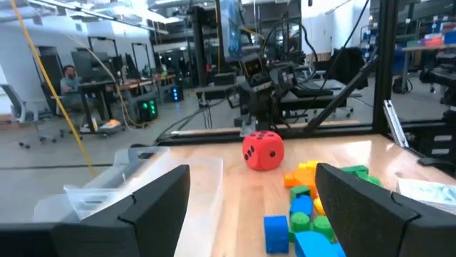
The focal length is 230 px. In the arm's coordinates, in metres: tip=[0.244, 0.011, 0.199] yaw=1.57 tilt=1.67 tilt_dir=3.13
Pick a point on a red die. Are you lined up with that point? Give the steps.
Red die: pixel (263, 150)
Where the gripper would land if it went straight down: below the image
Gap right in the image ~ 0.054 m
Gap up in the image ~ 0.417 m
Image right, in the arm's axes = (cos(yaw), sin(yaw)) = (cos(1.57), sin(1.57)) = (0.001, 1.000)
Image up, in the arm's axes = (-sin(yaw), cos(yaw)) = (-1.000, 0.001)
Move = gap right * image right + gap up * image up = 0.054 * (0.001, 1.000) + 0.417 * (-1.000, 0.001) = (-0.417, 0.054) m
Goal = tip + move = (0.244, 0.011) + (-0.417, 0.054) = (-0.173, 0.065) m
Length of the move = sqrt((-0.417)**2 + 0.054**2) = 0.420 m
Lined up (within 0.02 m)? 0.420 >= 0.02, so no
